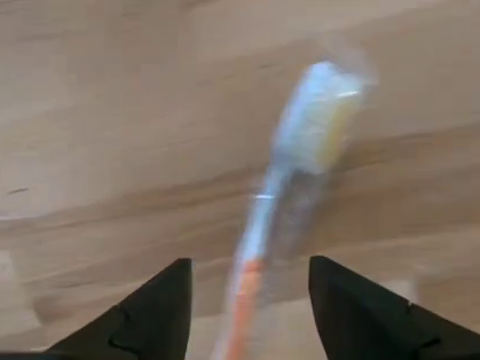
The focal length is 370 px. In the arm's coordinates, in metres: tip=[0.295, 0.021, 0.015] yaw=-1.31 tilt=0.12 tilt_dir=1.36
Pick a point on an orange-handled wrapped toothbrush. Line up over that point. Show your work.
Orange-handled wrapped toothbrush: at (257, 229)
Going straight down, the gripper lands at: (259, 233)
Offset right in the picture ≈ 0.000 m
Offset up in the picture ≈ 0.002 m
Picture right, in the arm's axes = (cos(yaw), sin(yaw)) = (cos(-1.31), sin(-1.31)) = (0.258, -0.966)
Picture up, in the arm's axes = (-sin(yaw), cos(yaw)) = (0.966, 0.258)
Move = offset right · picture right + offset up · picture up = 0.000 · (0.258, -0.966) + 0.002 · (0.966, 0.258) = (0.002, 0.001) m
Goal = tip + move = (0.295, 0.021) + (0.002, 0.001) = (0.297, 0.022) m
Length of the move = √(0.002² + 0.001²) = 0.002 m
Already lined up (within 0.02 m)? 0.002 < 0.02, so yes
